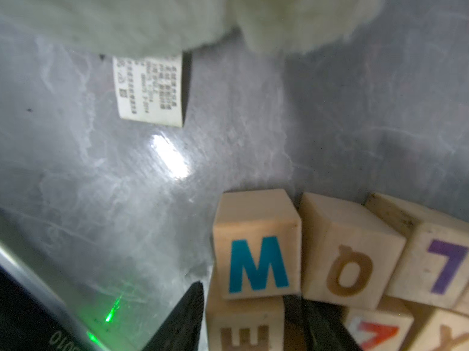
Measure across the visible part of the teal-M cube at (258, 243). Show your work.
Physical span: about 2.9 cm
Opposite edges: (214, 246), (301, 241)
Span in the image = sqrt((301 - 214)^2 + (246 - 241)^2) = 87 px
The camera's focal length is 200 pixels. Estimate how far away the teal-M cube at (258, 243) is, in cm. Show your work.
Distance from the camera = focal length * physical span / span in the image = 200 * 2.9 / 87 = 6.7 cm
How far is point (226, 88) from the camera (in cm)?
8.0
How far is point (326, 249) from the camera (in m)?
0.068
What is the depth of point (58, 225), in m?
0.092
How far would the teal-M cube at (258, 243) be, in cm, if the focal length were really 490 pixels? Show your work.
Distance from the camera = focal length * physical span / span in the image = 490 * 2.9 / 87 = 16.3 cm
